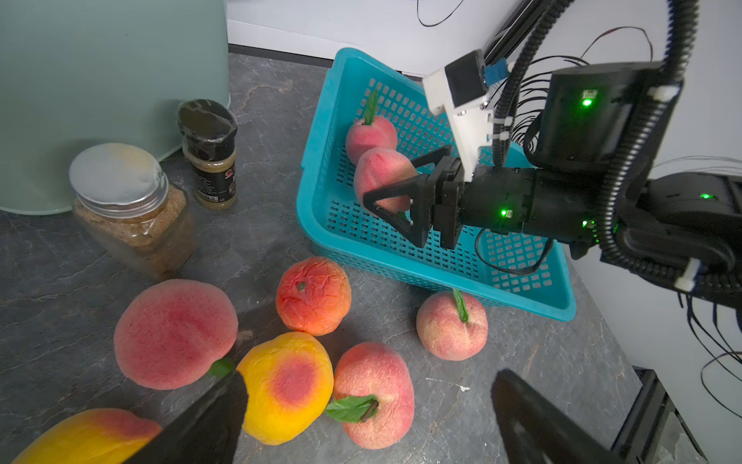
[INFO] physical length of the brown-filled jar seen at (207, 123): 106 millimeters
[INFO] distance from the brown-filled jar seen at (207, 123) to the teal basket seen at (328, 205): 167 millimeters
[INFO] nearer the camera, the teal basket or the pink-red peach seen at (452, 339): the pink-red peach
